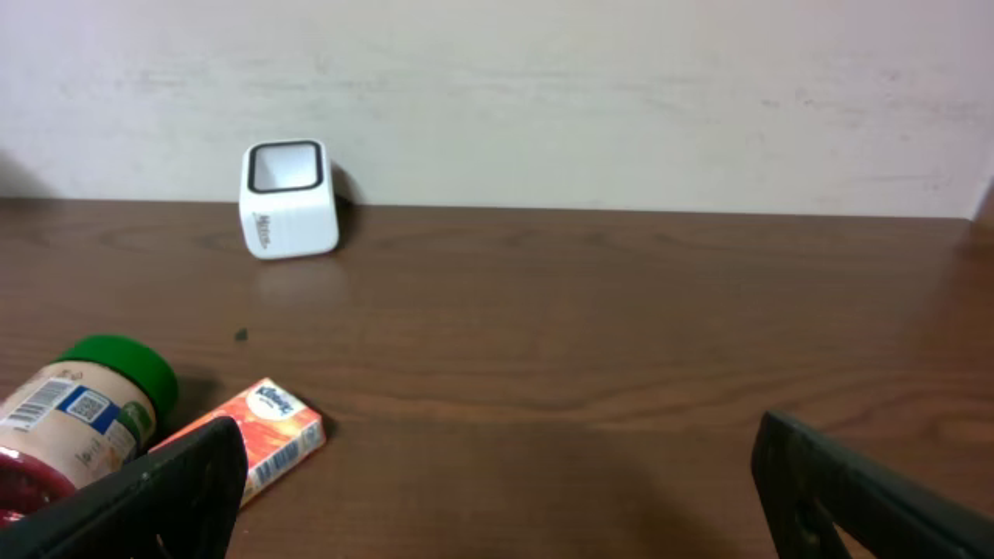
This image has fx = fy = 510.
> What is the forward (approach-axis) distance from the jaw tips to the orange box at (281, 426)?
Something like 14.6 centimeters.
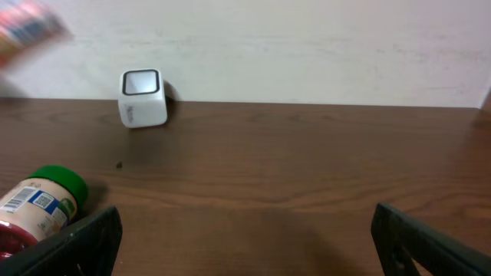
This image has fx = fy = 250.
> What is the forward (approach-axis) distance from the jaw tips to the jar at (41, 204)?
Something like 12.0 centimeters.
